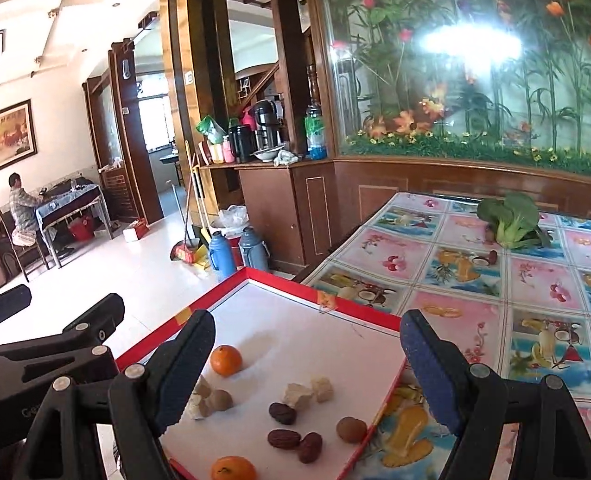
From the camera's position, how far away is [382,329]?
0.32 m

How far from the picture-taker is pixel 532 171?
0.94m

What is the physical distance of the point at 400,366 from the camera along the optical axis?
0.878 ft

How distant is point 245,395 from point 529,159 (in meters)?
1.45

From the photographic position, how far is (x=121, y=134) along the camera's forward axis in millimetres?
2957

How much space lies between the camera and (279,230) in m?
1.78

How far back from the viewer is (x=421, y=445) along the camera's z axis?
18.3 cm

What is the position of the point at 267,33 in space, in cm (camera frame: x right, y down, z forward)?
(-54.4, -366.6, 409.4)

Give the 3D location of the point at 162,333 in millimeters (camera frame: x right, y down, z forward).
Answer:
(-166, 116, 315)

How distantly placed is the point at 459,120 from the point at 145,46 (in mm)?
4645

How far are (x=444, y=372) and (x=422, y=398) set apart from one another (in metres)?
0.21

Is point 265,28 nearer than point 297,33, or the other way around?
point 297,33

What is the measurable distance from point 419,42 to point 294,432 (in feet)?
5.03

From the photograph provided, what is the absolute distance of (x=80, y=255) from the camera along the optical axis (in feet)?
8.99

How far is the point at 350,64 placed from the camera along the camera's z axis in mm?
1302

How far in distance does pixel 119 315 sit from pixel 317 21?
1.66 m

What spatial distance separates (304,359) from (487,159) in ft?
4.30

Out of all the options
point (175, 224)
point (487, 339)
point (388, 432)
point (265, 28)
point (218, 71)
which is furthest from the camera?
point (265, 28)

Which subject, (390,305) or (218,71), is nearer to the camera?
(390,305)

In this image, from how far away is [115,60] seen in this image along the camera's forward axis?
2.49 meters

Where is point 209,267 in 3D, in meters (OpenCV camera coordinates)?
(-0.662, 0.212, 2.122)

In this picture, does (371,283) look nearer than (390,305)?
No

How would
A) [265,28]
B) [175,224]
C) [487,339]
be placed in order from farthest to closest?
[265,28]
[175,224]
[487,339]
